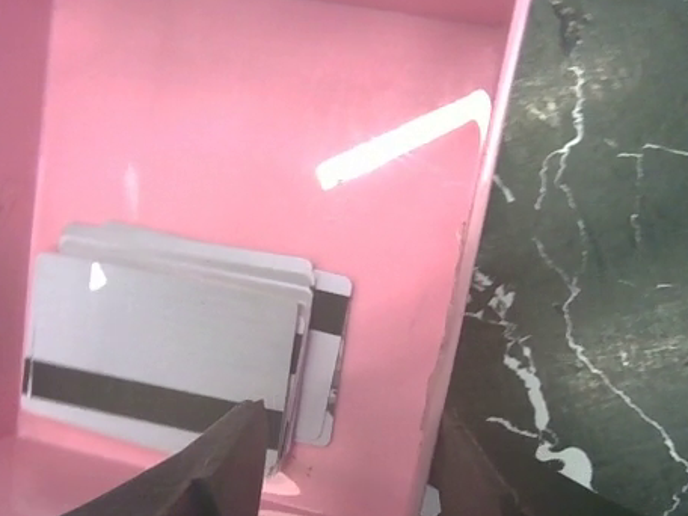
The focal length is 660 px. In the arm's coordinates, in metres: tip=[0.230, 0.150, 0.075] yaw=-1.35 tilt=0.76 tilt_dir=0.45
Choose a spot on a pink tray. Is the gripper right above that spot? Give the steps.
Pink tray: pixel (199, 98)
Spot straight below the gripper: (373, 360)
Offset right in the picture ≈ -0.054 m
Offset up in the picture ≈ 0.083 m
Picture right, in the arm's axes = (cos(yaw), sin(yaw)) = (cos(-1.35), sin(-1.35)) = (0.219, -0.976)
Picture up, in the arm's axes = (-sin(yaw), cos(yaw)) = (0.976, 0.219)
Move = offset right × picture right + offset up × picture up = -0.054 × (0.219, -0.976) + 0.083 × (0.976, 0.219) = (0.069, 0.071) m
Target = tip + move = (0.230, 0.150) + (0.069, 0.071) = (0.299, 0.221) m
Length of the move = √(0.069² + 0.071²) = 0.099 m
Lined up (within 0.02 m)? 0.099 ≥ 0.02, so no
